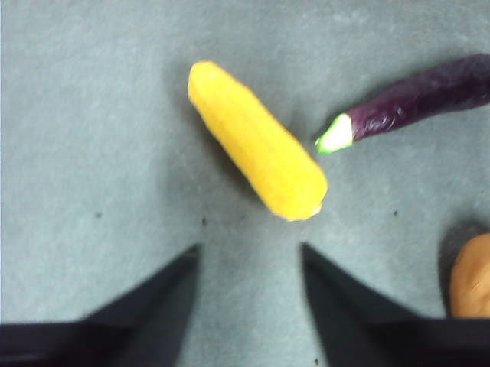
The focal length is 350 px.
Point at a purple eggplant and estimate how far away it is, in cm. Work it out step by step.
Pixel: (456, 86)
Edges: (396, 82), (410, 123)
Apparent span = √((410 − 396)² + (123 − 82)²) = 43 px
True span ≈ 3.3 cm
Depth = focal length × true span / apparent span = 350 × 3.3 / 43 = 26.9 cm
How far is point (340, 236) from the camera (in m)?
0.264
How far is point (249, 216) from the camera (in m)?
0.260
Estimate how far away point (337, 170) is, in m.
0.276
